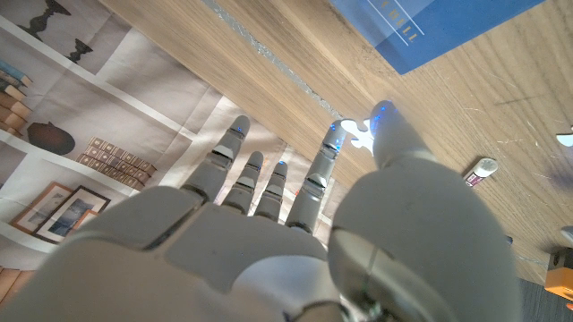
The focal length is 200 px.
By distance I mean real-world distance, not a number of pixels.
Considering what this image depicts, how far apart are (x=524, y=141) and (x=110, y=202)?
25.67 inches

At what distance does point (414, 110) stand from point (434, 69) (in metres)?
0.06

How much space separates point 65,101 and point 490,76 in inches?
26.14

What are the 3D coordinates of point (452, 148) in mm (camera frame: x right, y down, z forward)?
(216, -23, 266)

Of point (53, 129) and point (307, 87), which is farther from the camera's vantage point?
point (53, 129)

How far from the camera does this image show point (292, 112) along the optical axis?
402 mm

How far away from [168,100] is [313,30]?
1.314 ft

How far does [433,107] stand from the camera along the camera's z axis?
22.5 centimetres

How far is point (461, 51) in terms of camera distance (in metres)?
0.17

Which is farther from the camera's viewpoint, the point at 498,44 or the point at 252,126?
the point at 252,126

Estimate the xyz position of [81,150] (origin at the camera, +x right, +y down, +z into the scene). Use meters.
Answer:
(-0.429, -0.033, 0.413)

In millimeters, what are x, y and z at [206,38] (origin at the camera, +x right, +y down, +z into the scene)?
(-138, -197, 330)

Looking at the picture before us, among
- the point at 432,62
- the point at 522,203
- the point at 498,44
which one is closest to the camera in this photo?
the point at 498,44

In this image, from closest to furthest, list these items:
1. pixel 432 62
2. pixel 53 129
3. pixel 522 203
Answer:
pixel 432 62 → pixel 522 203 → pixel 53 129

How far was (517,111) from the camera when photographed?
18.4 cm

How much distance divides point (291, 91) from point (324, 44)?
12.1cm

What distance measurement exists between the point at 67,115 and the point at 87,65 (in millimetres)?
104

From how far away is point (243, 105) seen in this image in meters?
0.49

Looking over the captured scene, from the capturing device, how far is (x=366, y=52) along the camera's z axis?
0.21m

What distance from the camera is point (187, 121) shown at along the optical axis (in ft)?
1.60

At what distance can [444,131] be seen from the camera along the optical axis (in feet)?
0.81

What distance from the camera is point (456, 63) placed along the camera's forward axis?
0.17 metres
